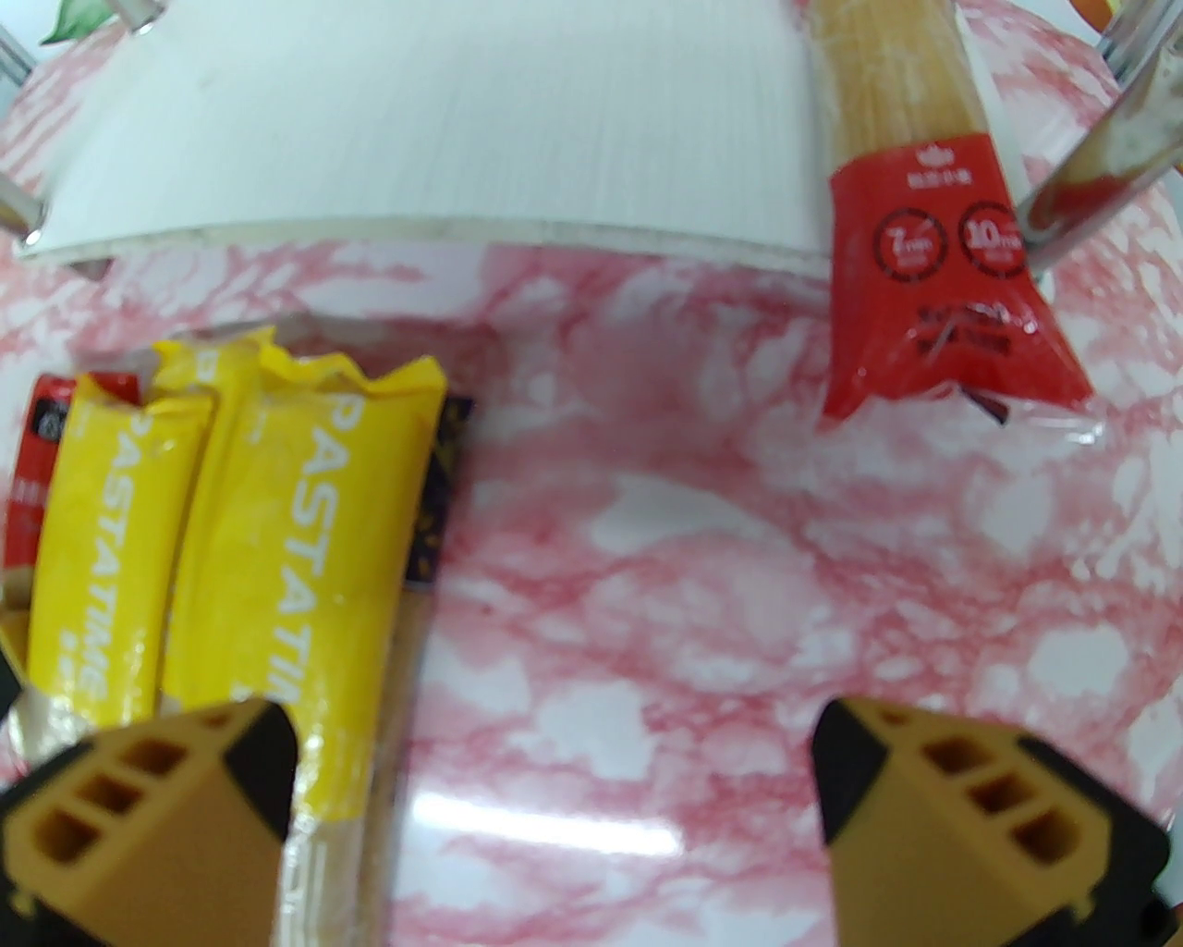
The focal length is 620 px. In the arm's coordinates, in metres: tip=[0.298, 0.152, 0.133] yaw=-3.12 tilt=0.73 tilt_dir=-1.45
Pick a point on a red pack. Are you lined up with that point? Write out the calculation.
Red pack: pixel (938, 307)
Going straight down, the gripper lands at: (595, 669)
Offset right in the image ≈ 0.091 m
Offset up in the image ≈ 0.089 m
Image right, in the arm's axes = (cos(yaw), sin(yaw)) = (cos(-3.12), sin(-3.12)) = (-1.000, -0.022)
Image up, in the arm's axes = (-sin(yaw), cos(yaw)) = (0.022, -1.000)
Move = offset right × image right + offset up × image up = 0.091 × (-1.000, -0.022) + 0.089 × (0.022, -1.000) = (-0.089, -0.091) m
New position = tip + move = (0.298, 0.152) + (-0.089, -0.091) = (0.209, 0.061) m
Distance to move = √((-0.089)² + (-0.091)²) = 0.127 m
Lined up (within 0.02 m)? 0.127 ≥ 0.02, so no
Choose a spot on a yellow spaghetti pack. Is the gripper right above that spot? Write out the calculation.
Yellow spaghetti pack: pixel (125, 468)
Going straight down, the gripper lands at: (595, 669)
Offset right in the image ≈ -0.186 m
Offset up in the image ≈ 0.069 m
Image right, in the arm's axes = (cos(yaw), sin(yaw)) = (cos(-3.12), sin(-3.12)) = (-1.000, -0.022)
Image up, in the arm's axes = (-sin(yaw), cos(yaw)) = (0.022, -1.000)
Move = offset right × image right + offset up × image up = -0.186 × (-1.000, -0.022) + 0.069 × (0.022, -1.000) = (0.188, -0.065) m
New position = tip + move = (0.298, 0.152) + (0.188, -0.065) = (0.486, 0.087) m
Distance to move = √(0.188² + (-0.065)²) = 0.199 m
Lined up (within 0.02 m)? 0.199 ≥ 0.02, so no
